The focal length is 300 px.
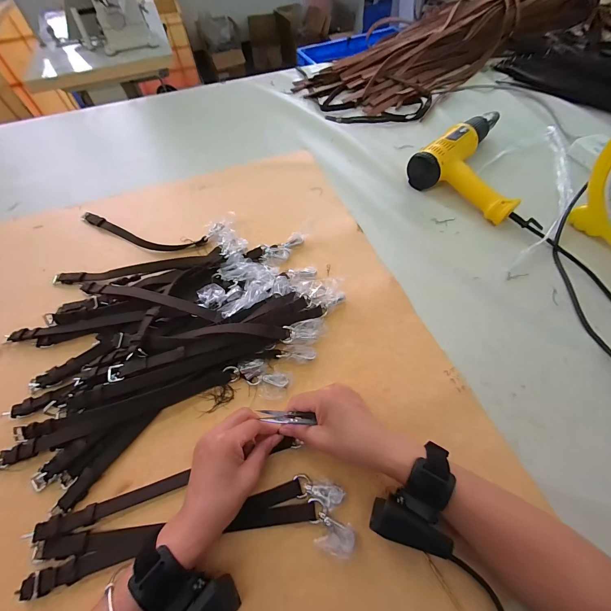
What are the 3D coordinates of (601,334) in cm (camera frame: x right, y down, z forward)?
(40.6, 4.1, 41.6)

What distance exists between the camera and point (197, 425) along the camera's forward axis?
37.6cm

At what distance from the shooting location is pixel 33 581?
11.74 inches

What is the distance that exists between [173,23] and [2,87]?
1.435m

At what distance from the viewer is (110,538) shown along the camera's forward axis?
0.322 meters

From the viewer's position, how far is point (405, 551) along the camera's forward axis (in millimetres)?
299

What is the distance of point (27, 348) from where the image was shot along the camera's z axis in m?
0.451

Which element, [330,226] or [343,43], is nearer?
[330,226]

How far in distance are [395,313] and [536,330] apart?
0.635 ft

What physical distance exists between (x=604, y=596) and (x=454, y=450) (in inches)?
5.60

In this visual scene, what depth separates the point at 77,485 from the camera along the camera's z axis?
1.130 ft

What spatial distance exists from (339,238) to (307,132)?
342 millimetres

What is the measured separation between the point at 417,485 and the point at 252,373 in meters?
0.223

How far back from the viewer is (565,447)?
0.332 meters

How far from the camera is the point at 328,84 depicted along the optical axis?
839 mm

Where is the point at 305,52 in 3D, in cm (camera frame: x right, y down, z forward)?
(-0.1, -136.9, 164.0)

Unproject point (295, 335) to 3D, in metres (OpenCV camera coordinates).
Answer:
(-0.013, 0.042, 0.417)

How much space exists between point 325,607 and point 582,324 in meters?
0.468

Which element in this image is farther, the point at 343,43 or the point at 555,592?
the point at 343,43

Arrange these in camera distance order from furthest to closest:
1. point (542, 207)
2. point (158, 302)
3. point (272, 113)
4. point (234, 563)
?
point (272, 113) → point (542, 207) → point (158, 302) → point (234, 563)

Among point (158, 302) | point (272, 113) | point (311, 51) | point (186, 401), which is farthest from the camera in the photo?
point (311, 51)

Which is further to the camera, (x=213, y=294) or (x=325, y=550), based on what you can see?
(x=213, y=294)

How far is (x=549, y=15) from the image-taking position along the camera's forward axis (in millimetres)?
870
